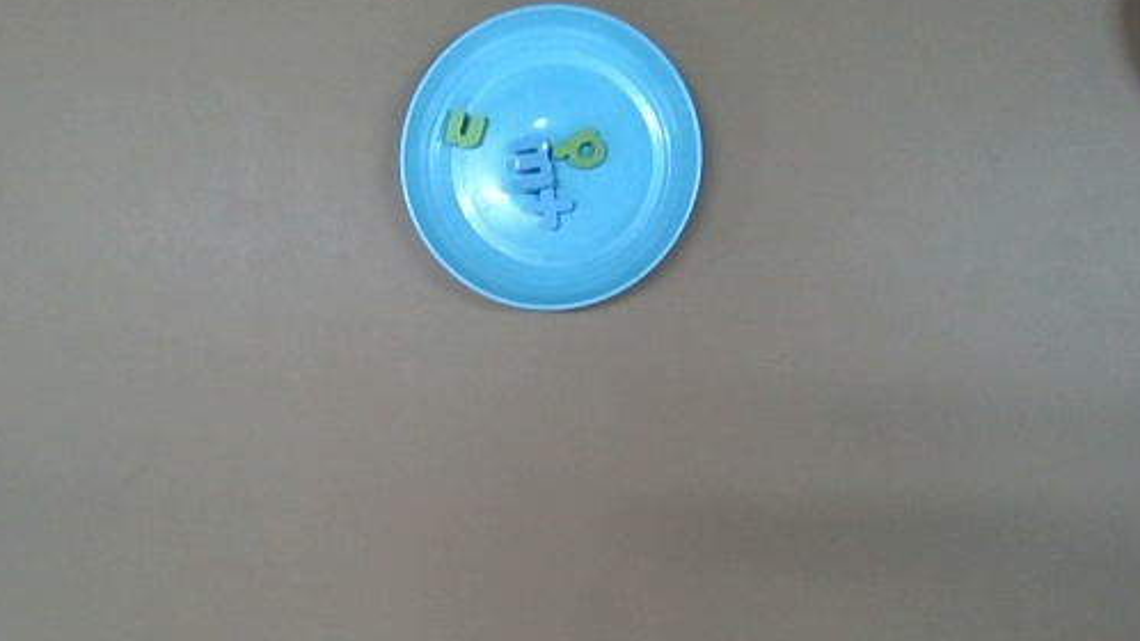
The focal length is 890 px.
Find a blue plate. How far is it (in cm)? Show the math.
Position in the image: (550, 145)
Endpoints: (443, 264), (658, 49)
Size in the image = sqrt((658 - 443)**2 + (264 - 49)**2) = 304 px
Real size ~ 20.0 cm
Distance from the camera = focal length * real size / size in the image = 890 * 20.0 / 304 = 58.6 cm
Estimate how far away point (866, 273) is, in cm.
60.5
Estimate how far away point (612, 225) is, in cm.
60.6
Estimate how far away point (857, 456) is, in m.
0.62
